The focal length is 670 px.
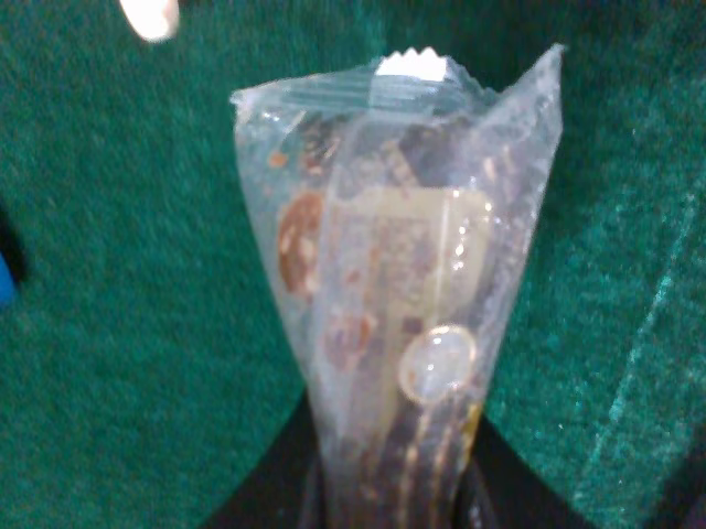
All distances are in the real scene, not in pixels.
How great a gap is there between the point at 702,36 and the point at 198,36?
0.155m

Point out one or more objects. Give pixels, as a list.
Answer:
- packet (397,287)

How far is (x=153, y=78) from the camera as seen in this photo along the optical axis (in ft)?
0.706

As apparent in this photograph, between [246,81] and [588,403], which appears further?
[588,403]

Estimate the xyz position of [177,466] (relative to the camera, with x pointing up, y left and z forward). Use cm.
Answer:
(-8.3, 7.1, 27.3)

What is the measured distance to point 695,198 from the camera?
0.746 ft

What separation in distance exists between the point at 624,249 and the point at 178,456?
188mm

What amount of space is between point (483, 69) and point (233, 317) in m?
0.123

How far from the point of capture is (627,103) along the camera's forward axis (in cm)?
21.6

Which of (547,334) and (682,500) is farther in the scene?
(682,500)

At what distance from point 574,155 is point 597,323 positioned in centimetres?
6.4

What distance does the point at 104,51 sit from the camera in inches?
8.35

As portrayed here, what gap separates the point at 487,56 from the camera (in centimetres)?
21.1

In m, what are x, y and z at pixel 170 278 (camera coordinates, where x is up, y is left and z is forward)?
(-0.006, 0.065, 0.242)

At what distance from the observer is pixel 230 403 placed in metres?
0.262

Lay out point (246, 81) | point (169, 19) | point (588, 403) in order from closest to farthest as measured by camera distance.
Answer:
point (169, 19), point (246, 81), point (588, 403)

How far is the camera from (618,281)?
0.786 feet

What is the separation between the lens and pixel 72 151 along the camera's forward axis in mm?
225
